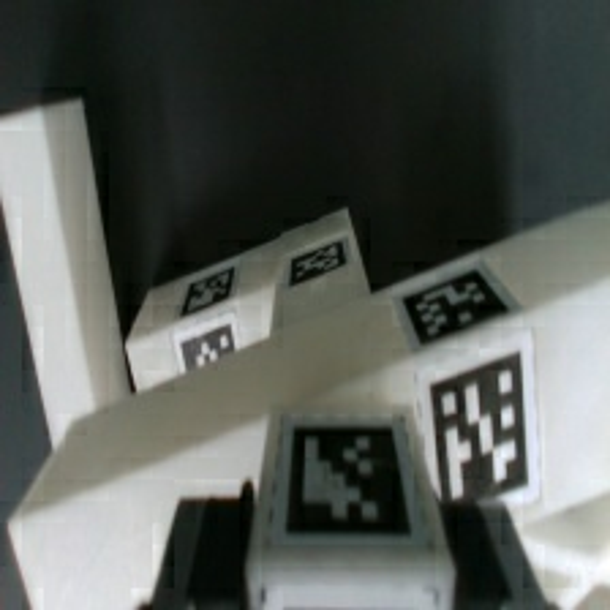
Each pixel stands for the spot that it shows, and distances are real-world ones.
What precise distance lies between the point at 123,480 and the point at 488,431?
82 mm

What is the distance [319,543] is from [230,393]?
0.050 m

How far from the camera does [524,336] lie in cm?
9.2

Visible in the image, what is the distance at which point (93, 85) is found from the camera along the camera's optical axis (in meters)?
0.179

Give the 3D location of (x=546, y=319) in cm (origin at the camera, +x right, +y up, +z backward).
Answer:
(5.0, -0.2, -9.2)

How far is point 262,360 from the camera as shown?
11.2 centimetres

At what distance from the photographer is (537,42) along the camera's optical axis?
0.584 feet

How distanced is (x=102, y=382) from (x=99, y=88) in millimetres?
69

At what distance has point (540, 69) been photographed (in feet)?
0.590

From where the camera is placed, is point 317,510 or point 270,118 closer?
point 317,510

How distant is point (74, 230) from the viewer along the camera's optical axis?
16.7cm

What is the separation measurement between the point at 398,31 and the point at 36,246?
147 millimetres

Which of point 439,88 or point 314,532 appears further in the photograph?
point 439,88

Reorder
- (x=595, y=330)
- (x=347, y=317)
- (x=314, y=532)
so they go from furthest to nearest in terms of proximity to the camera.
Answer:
(x=347, y=317), (x=595, y=330), (x=314, y=532)

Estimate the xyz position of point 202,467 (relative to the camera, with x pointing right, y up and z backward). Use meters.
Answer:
(-0.024, -0.021, -0.095)

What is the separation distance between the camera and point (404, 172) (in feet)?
0.612

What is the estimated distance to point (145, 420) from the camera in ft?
0.363

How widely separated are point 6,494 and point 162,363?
0.359 ft

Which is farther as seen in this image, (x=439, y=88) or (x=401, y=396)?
(x=439, y=88)

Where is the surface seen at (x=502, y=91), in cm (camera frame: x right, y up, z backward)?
(8.1, 4.9, -18.1)

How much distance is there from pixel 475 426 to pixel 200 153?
0.434 ft

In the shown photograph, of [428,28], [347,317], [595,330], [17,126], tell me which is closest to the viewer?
[595,330]

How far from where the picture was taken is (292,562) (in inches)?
2.38
